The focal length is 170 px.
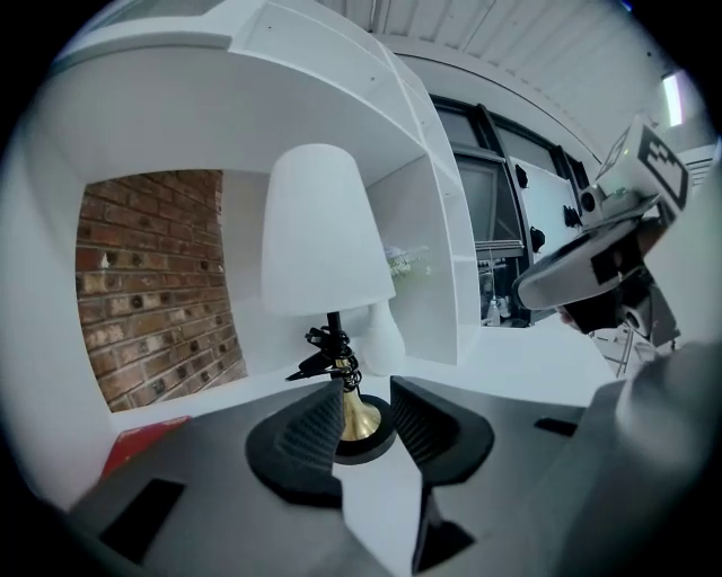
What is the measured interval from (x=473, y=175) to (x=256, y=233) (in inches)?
65.69

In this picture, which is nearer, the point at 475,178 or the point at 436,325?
the point at 436,325

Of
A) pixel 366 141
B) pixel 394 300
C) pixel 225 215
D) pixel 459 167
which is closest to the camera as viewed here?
pixel 366 141

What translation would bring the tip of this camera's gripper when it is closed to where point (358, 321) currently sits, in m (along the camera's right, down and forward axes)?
(-0.028, 0.074, 0.588)

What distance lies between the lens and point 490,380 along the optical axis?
0.885 feet

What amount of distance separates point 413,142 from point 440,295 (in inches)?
13.16

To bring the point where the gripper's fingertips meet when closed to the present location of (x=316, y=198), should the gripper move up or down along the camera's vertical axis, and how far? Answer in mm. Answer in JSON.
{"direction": "up", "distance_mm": 132}

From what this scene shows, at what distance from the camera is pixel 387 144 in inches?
11.08

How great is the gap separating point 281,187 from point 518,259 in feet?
5.949

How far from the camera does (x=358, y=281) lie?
0.136 meters

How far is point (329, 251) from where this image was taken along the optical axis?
0.130 m

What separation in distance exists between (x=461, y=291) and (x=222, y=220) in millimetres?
1068

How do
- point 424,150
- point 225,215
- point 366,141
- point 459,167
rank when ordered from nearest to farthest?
point 366,141, point 424,150, point 225,215, point 459,167

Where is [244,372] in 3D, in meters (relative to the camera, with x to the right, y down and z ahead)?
(-0.562, 0.386, 0.665)

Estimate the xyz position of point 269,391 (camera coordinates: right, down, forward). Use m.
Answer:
(-0.183, 0.196, 0.279)

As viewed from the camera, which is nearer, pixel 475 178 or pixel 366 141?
pixel 366 141

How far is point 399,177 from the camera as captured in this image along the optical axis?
1.227 ft

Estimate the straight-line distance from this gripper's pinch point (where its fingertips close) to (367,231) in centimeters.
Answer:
11.7

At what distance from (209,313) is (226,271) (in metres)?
0.222

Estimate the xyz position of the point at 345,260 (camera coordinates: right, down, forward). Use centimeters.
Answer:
(-1.4, -2.4, 13.3)

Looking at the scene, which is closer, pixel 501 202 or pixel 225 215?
pixel 225 215

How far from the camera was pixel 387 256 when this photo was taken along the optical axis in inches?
13.05

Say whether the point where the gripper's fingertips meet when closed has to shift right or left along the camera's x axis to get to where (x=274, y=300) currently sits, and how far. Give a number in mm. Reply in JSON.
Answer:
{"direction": "left", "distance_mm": 80}

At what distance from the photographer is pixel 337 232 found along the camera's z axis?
134 millimetres

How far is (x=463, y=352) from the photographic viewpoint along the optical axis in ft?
1.308

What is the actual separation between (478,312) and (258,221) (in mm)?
992

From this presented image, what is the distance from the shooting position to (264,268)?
0.142 meters
